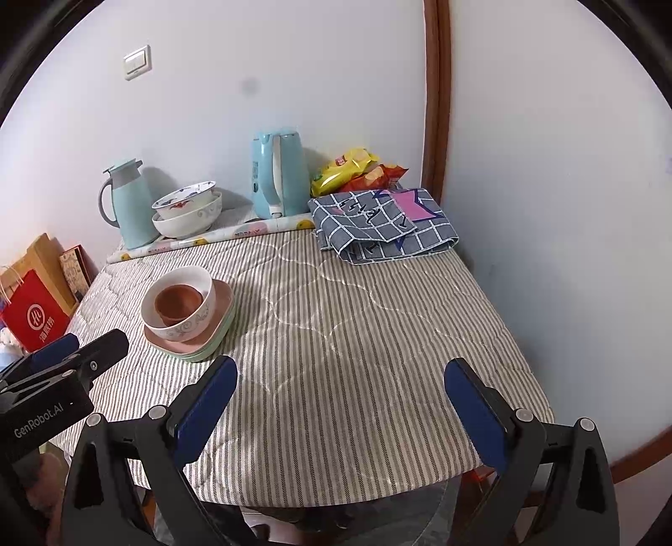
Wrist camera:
distance between pixel (216, 447) and pixel (191, 390) (cm) = 22.4
true distance pixel (343, 308) to pixel (419, 336) (cm) = 11.9
depth at pixel (442, 103) (cm) = 52.9
distance camera to pixel (410, 248) (cm) = 47.5
camera proximity pixel (343, 308) vs pixel (412, 361) = pixel (412, 361)
